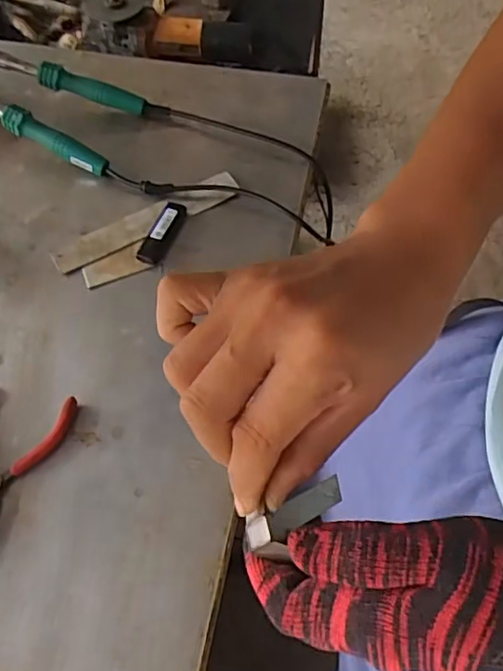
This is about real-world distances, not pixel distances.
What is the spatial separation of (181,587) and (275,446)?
0.296 m

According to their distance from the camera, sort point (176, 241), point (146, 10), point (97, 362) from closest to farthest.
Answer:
point (97, 362) < point (176, 241) < point (146, 10)

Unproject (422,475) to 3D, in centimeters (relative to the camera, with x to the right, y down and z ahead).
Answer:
(12.8, 10.6, 45.3)

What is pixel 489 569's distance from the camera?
0.231 m

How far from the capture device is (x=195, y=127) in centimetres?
73.0

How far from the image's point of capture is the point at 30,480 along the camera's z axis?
52.1cm

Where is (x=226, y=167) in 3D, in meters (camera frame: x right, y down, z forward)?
(-0.029, -0.196, 0.706)

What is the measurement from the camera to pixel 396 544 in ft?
0.788

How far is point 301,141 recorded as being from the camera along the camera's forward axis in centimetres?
71.1

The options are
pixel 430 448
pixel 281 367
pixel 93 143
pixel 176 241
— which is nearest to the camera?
pixel 281 367

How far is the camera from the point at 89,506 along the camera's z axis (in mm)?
510

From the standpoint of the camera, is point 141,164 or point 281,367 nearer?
point 281,367

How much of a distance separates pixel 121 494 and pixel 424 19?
217.7 centimetres

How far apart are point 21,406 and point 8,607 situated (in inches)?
6.88

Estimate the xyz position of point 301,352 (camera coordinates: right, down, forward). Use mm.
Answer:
(19, 6, 227)

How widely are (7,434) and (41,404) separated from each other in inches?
1.56

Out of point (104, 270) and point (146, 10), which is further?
point (146, 10)

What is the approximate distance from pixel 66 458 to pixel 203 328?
329 millimetres

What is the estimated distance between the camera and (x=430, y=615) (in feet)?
0.755

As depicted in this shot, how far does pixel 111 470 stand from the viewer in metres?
0.524

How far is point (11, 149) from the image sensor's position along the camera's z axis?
0.745 metres

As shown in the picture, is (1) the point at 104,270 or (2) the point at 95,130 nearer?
(1) the point at 104,270
